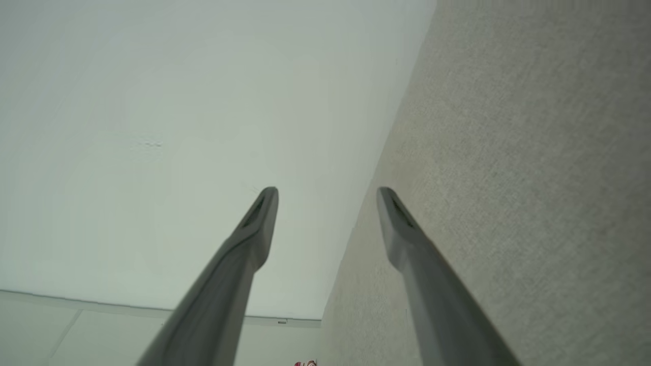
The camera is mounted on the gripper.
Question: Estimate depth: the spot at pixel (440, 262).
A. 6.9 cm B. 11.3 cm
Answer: A

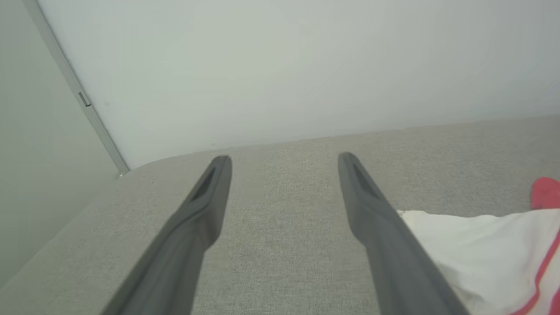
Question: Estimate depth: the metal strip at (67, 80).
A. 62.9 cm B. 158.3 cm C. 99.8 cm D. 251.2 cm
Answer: A

